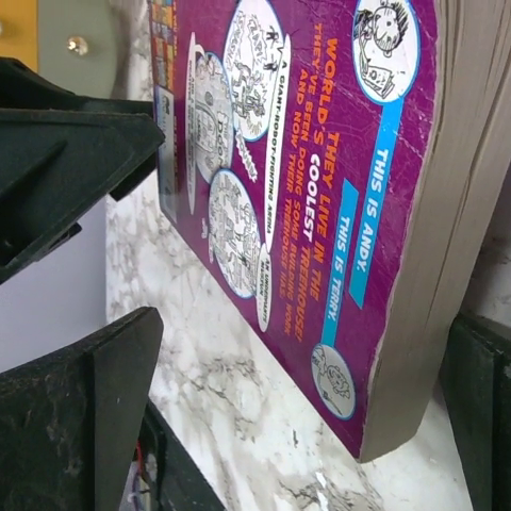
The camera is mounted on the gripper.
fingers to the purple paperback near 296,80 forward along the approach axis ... 1.3 inches
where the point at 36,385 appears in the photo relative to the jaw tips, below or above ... below
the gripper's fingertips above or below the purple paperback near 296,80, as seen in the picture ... below
